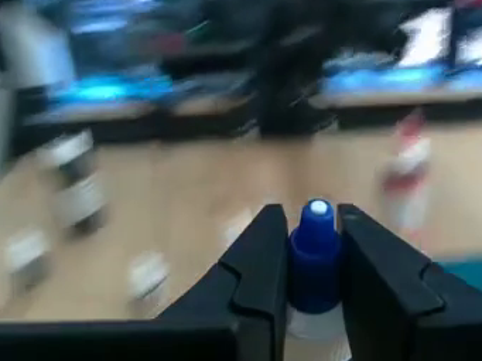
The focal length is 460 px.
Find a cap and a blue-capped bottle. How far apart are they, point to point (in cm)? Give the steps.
Cap: at (314, 239), depth ≈ 8.9 cm
Blue-capped bottle: at (317, 350), depth ≈ 9.2 cm
Offset in the image plane ≈ 2.3 cm
Depth offset = 9.2 - 8.9 = 0.3 cm
Straight-line distance = sqrt(offset in the image plane^2 + depth offset^2) = sqrt(2.3^2 + 0.3^2) = 2.3 cm
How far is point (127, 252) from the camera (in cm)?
42.5
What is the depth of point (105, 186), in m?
0.546
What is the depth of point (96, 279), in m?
0.391
